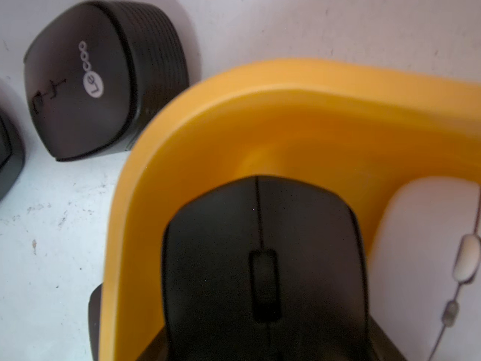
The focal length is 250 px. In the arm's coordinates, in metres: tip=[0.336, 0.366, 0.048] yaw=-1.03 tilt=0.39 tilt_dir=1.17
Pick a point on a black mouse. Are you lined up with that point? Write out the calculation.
Black mouse: pixel (239, 314)
Where the gripper would land: (278, 329)
Offset right in the image ≈ -0.005 m
Offset up in the image ≈ 0.022 m
Image right, in the arm's axes = (cos(yaw), sin(yaw)) = (cos(-1.03), sin(-1.03)) = (0.515, -0.857)
Image up, in the arm's axes = (-sin(yaw), cos(yaw)) = (0.857, 0.515)
Move = offset right * image right + offset up * image up = -0.005 * (0.515, -0.857) + 0.022 * (0.857, 0.515) = (0.016, 0.016) m
Goal = tip + move = (0.336, 0.366) + (0.016, 0.016) = (0.352, 0.382) m
Length of the move = sqrt(0.016^2 + 0.016^2) = 0.023 m
Lined up (within 0.02 m)? 0.023 >= 0.02, so no
